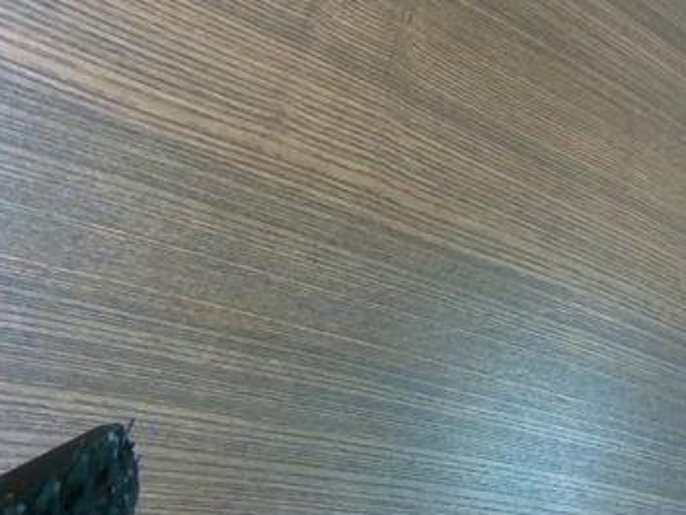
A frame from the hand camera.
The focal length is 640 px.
> Quick one: depth of the point at 367,478? Tell me briefly.
Estimated at 23 cm.
> Is the point at 486,41 more remote from the camera than the point at 88,158?
Yes
> I'm wondering how far the point at 119,410 is from the point at 291,92. Tell me briefly.
12 cm or so.
> What's the camera's distance to the point at 152,400? Tell me briefly.
Maybe 21 cm.
> What's the camera depth reading for the point at 119,410? Tell me briefly.
Estimated at 21 cm.
> How far does the point at 291,92 lie from the point of view of this shot? Tell me briefly.
Approximately 23 cm.
